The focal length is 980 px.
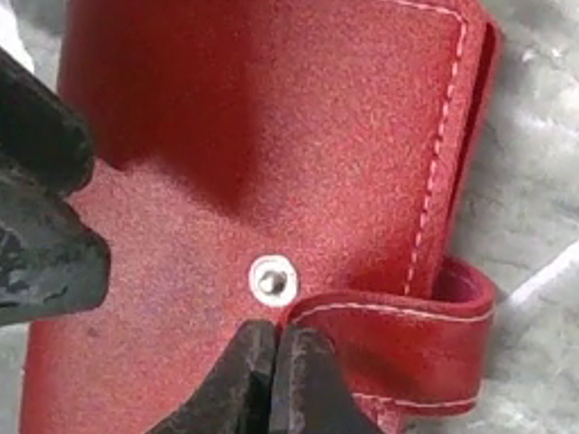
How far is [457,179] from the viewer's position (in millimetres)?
151

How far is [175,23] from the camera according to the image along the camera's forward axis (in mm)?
163

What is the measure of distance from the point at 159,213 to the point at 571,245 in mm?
70

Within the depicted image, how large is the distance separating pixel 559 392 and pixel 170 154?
7.7cm

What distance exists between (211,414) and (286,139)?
62mm

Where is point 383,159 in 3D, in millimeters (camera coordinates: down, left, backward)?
(-9, -15, -152)

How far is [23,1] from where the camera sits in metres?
0.194

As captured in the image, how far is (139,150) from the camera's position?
171 mm

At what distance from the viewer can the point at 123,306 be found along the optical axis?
178mm

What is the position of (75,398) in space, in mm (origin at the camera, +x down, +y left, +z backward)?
(34, 40, -186)

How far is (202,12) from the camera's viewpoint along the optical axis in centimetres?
16.0

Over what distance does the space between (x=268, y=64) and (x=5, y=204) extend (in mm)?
51

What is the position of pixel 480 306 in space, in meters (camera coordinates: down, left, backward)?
(0.014, -0.031, -0.156)

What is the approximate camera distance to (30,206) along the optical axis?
0.416 feet

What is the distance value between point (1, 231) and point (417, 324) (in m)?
0.064

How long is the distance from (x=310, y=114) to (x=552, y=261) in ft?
0.153

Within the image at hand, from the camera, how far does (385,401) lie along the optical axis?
0.157 meters

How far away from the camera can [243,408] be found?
0.357 ft
